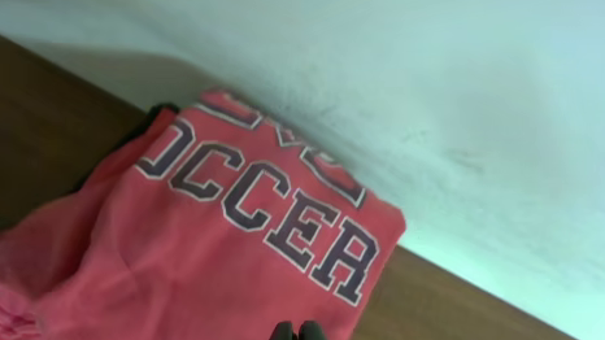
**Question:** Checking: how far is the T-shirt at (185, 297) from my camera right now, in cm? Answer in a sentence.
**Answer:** The T-shirt at (185, 297) is at a depth of 24.1 cm.

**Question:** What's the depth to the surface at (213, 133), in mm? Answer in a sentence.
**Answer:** From the viewpoint of this photo, the surface at (213, 133) is 286 mm away.

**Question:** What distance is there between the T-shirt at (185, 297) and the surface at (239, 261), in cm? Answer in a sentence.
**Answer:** A straight line from the T-shirt at (185, 297) to the surface at (239, 261) would be 3.8 cm long.

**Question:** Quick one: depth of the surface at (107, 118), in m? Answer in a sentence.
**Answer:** The surface at (107, 118) lies at roughly 0.414 m from the camera.

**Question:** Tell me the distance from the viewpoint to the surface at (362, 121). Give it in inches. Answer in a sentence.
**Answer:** The surface at (362, 121) is at a depth of 13.8 in.

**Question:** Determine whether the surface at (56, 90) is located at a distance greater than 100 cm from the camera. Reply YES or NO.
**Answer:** NO

